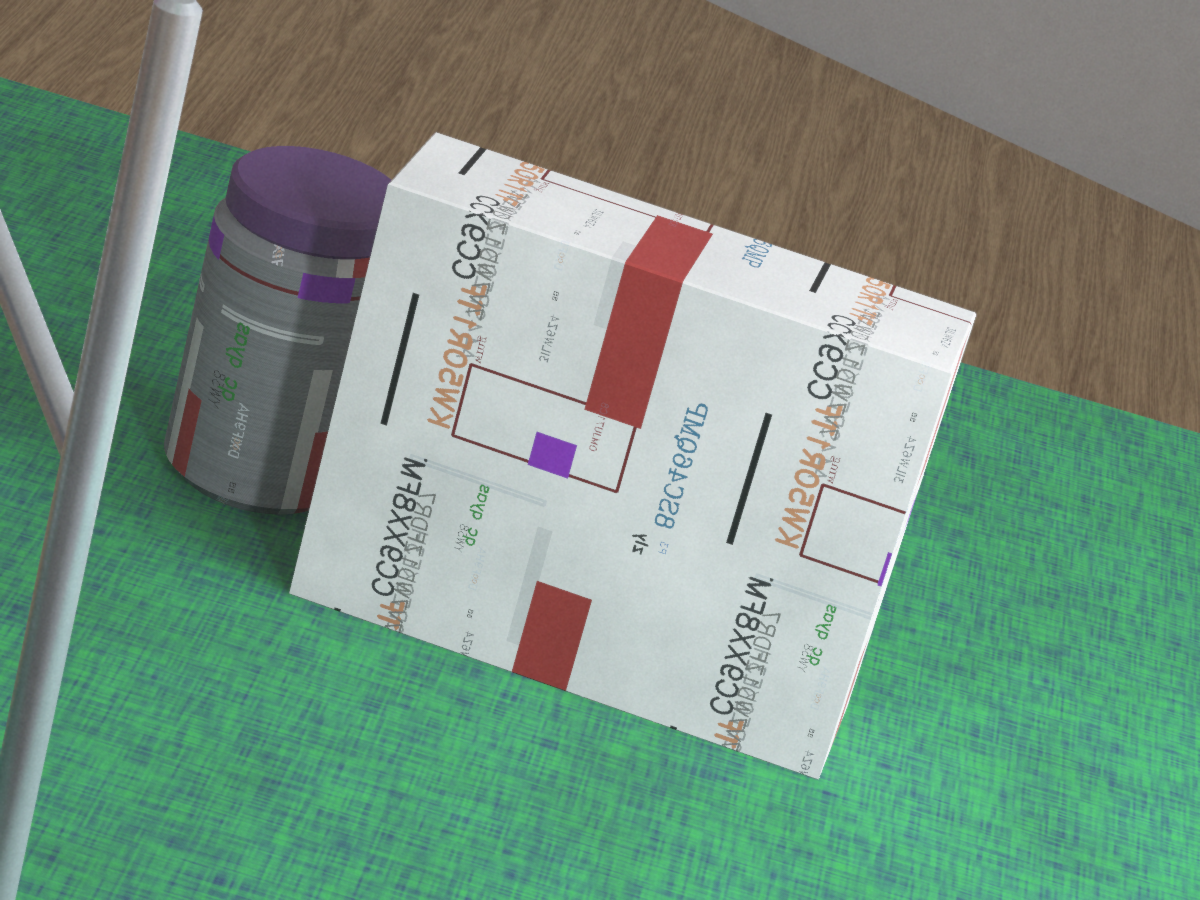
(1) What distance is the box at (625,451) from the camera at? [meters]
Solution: 1.23 m
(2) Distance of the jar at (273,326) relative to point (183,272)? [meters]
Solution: 0.22 m
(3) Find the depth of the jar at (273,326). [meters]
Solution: 1.29 m
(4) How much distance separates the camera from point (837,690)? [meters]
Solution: 1.24 m
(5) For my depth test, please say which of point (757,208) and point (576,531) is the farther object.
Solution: Point (757,208)
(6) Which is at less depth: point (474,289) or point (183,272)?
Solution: Point (474,289)
